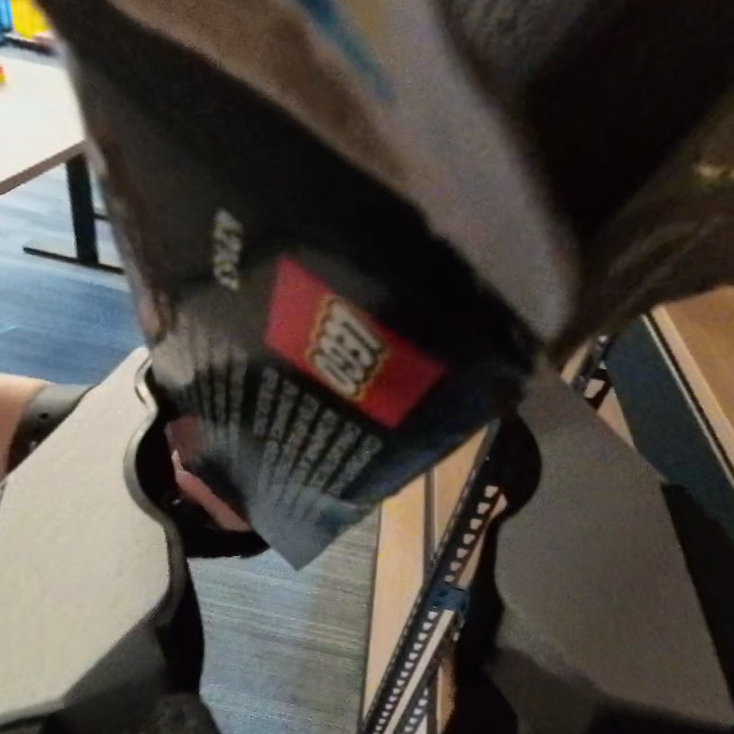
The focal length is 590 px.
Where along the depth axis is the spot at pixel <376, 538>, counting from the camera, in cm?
165.6 centimetres

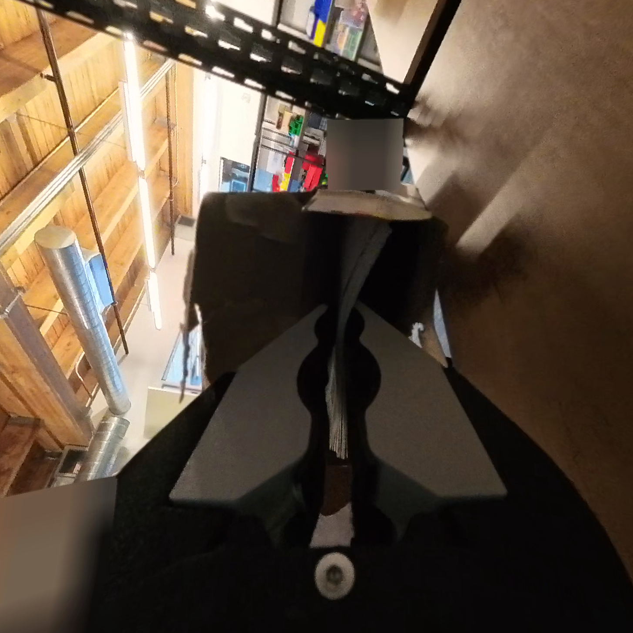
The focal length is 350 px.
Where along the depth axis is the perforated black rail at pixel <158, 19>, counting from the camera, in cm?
34.5 centimetres

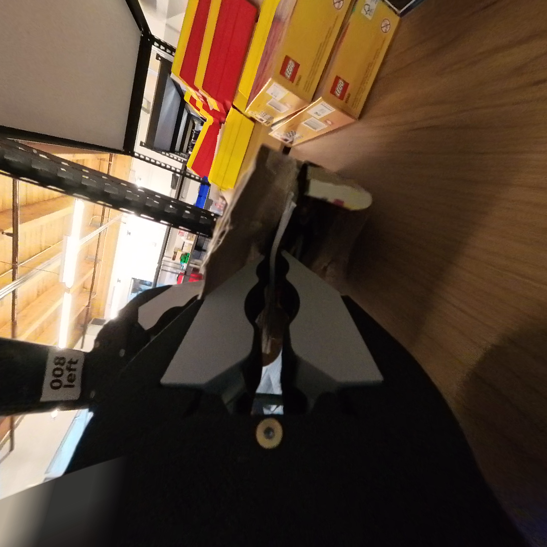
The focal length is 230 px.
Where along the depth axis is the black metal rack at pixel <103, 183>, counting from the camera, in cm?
36.7 centimetres

